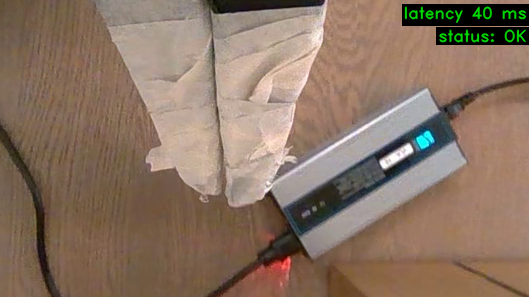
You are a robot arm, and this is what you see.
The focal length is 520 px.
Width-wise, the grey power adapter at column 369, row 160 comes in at 4.1 in.
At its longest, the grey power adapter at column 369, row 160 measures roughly 8.8 in.
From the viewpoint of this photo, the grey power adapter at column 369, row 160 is 23.6 in away.
